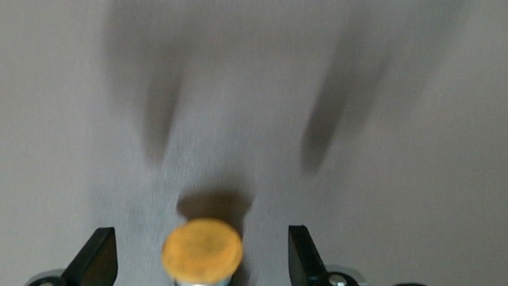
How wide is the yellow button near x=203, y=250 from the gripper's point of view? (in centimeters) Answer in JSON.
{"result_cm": 3.8}

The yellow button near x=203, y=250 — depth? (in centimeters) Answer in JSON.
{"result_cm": 17.4}

